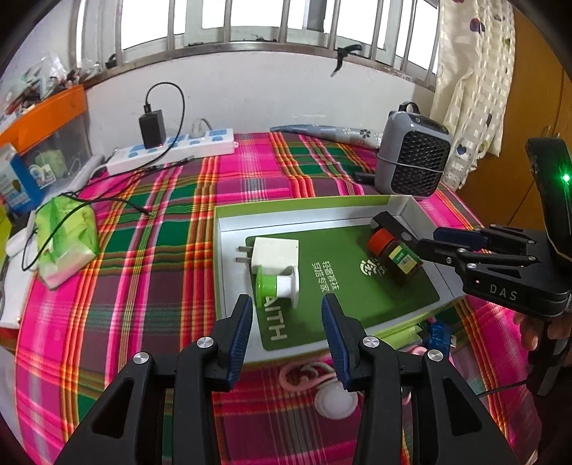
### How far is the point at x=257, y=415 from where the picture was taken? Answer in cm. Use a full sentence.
The depth of the point at x=257, y=415 is 11.7 centimeters.

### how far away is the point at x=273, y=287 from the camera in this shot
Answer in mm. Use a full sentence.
The distance from the camera to the point at x=273, y=287 is 161 millimeters.

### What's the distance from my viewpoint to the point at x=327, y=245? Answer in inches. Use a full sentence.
Along the camera's viewing axis, the point at x=327, y=245 is 8.8 inches out.

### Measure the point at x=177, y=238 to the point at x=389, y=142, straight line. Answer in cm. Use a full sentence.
The point at x=177, y=238 and the point at x=389, y=142 sit about 28.3 centimeters from each other.

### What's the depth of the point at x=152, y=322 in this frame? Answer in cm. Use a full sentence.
The point at x=152, y=322 has a depth from the camera of 15.3 centimeters.

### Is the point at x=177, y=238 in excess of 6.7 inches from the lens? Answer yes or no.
yes

